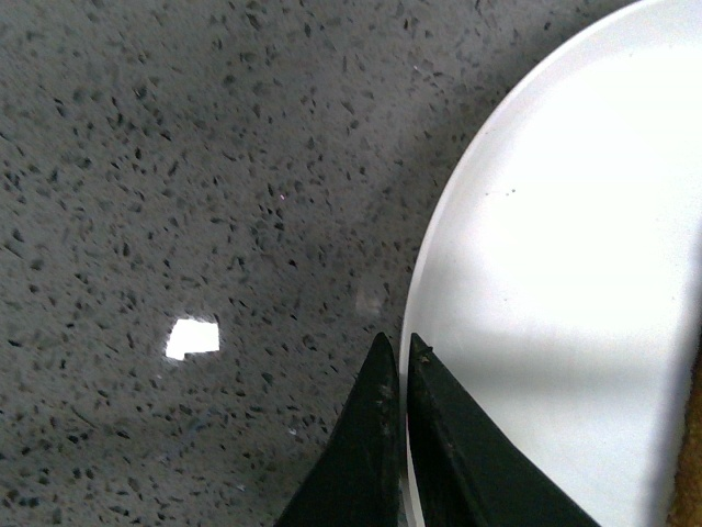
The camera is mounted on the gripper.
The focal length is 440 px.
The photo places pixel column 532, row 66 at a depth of 111 mm.
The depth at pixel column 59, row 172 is 91 mm.
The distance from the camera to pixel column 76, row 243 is 92 mm.
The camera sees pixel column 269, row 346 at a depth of 101 mm.
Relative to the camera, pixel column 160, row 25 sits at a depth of 93 mm.
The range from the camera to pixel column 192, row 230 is 96 mm.
